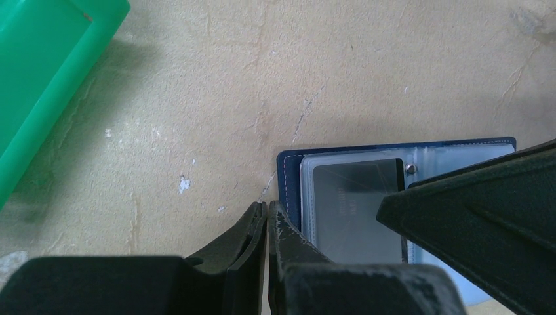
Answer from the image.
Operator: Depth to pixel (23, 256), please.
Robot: approximately 0.129 m
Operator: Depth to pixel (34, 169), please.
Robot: approximately 0.128 m
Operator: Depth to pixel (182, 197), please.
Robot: approximately 0.144 m
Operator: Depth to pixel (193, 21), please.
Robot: approximately 0.141 m
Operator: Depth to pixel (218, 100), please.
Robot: approximately 0.145 m
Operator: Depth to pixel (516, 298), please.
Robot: approximately 0.091 m
